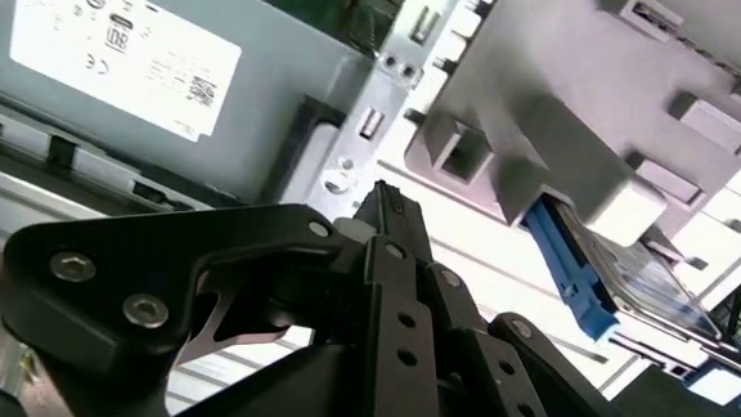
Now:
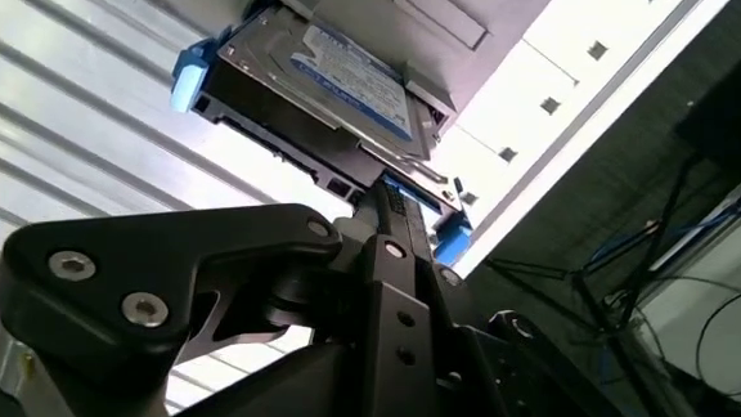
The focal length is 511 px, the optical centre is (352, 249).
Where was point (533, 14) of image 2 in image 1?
[735, 171]
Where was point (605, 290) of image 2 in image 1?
hidden
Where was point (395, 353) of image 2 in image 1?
on the gripper
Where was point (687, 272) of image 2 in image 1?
out of view
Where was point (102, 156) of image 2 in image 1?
hidden
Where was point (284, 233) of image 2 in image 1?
on the gripper
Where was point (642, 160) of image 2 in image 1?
hidden
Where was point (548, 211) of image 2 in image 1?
hidden
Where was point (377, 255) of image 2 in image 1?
on the gripper
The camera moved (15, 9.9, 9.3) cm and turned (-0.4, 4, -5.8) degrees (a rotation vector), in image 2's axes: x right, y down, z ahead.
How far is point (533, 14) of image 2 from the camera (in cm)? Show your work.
Match in image 1: (735, 171)
Lens distortion: small
Corrected for the turn = (735, 171) rotated by (0.4, -4, 5.8) degrees = (688, 207)
Parallax in y = 207 − 14 = 193 px
Pixels from centre = 207 − 249 = -42 px
Depth = (focal length × move down − pixels from centre × move ahead) / parallax = (511 × 9.9 − (-42) × 9.3) / 193 = (5058.9 − (-390.6)) / 193 = 5449.5 / 193 = 28.2 cm
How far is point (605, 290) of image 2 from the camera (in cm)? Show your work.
Match in image 1: hidden, so can't triangulate
Depth ≈ 133.1 cm
